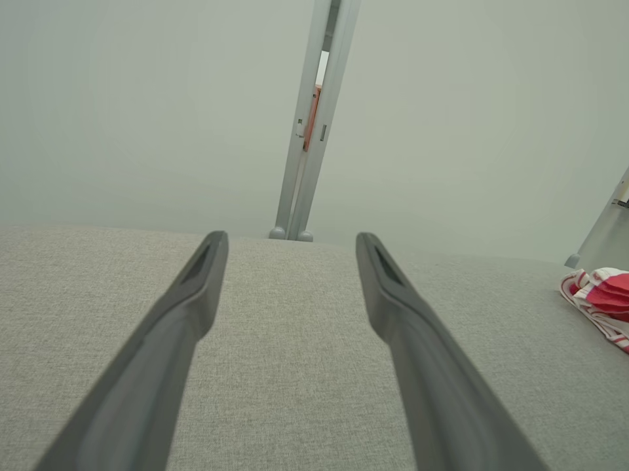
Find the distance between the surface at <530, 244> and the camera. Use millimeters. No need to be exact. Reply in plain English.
That's 1033 mm.

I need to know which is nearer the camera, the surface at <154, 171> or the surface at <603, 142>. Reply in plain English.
The surface at <154, 171> is closer.

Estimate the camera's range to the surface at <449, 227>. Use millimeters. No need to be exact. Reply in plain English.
Looks like 923 mm.

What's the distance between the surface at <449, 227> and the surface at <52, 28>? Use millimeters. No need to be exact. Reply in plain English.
It comes to 1002 mm.

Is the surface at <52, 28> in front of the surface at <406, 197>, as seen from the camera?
Yep

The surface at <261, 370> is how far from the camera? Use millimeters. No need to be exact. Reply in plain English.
Close to 253 mm.

